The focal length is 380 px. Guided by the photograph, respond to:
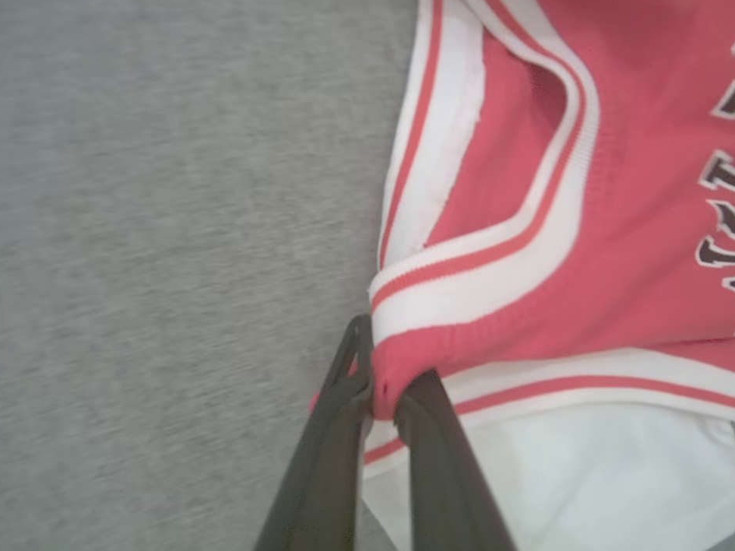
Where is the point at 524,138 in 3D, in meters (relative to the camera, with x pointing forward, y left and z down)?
(0.116, -0.048, -0.042)

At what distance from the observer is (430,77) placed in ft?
0.36

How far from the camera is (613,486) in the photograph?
0.390ft

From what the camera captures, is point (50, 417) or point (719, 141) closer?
point (50, 417)

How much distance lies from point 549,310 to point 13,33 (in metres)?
0.16

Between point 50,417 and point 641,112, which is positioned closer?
point 50,417

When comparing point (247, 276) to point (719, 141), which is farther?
point (719, 141)

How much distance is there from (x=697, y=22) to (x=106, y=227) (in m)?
0.20

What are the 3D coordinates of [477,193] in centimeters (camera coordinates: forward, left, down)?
(11.0, -3.2, -2.4)

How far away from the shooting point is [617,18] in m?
0.12

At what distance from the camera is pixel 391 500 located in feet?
0.35

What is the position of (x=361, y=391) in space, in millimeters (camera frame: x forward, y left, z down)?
(80, 1, 25)

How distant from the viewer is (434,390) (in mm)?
79

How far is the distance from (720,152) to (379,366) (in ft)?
0.47

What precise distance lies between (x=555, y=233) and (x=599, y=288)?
0.02 m

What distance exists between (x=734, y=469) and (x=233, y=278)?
189 millimetres

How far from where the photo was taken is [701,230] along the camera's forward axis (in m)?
0.12

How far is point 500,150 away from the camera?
112 mm

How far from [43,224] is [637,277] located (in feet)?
0.54

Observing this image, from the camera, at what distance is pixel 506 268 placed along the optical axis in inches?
4.00

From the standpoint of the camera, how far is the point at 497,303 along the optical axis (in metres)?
0.10
